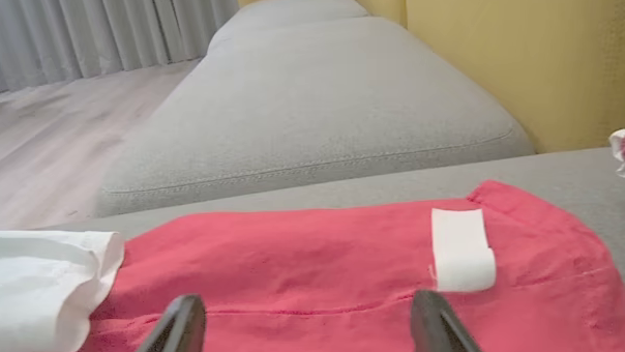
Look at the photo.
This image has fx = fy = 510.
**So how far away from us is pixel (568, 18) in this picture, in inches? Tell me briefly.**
Pixel (568, 18) is at a depth of 22.8 inches.

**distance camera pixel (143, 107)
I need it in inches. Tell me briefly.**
Pixel (143, 107) appears at a camera distance of 100.8 inches.

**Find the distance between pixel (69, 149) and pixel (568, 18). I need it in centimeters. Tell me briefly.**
The direct distance between pixel (69, 149) and pixel (568, 18) works out to 192.5 centimeters.

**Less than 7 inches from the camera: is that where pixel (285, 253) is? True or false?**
false

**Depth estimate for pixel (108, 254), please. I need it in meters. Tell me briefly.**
The camera is separated from pixel (108, 254) by 0.249 meters.

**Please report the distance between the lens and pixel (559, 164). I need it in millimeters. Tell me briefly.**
Pixel (559, 164) has a depth from the camera of 420 millimeters.

